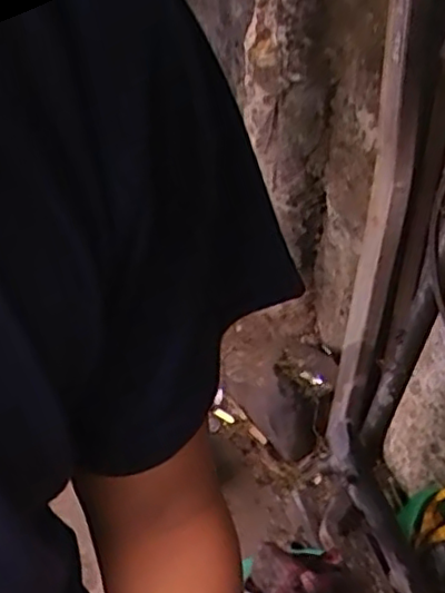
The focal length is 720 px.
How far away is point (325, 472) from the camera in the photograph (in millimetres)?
1448

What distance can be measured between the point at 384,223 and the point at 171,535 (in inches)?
36.70

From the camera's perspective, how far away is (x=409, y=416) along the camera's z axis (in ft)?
4.380

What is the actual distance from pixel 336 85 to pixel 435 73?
37.5 centimetres

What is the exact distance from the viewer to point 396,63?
1114 mm

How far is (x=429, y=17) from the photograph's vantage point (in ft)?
3.492

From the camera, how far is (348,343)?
1437 millimetres

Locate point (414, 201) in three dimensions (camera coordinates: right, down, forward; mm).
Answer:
(324, -157, 1224)

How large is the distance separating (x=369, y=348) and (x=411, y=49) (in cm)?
51.7

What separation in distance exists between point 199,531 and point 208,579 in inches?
1.21

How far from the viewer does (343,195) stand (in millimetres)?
1560

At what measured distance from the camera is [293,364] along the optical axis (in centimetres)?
170.6

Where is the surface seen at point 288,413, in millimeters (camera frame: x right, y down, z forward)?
(158, 280, 1684)

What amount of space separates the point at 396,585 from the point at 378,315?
0.481 metres

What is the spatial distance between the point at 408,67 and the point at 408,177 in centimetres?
17.0

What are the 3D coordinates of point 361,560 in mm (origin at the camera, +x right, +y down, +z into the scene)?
(262, 497, 1299)

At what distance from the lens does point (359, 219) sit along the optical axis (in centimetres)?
152.7

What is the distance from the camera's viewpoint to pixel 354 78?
1.440 meters
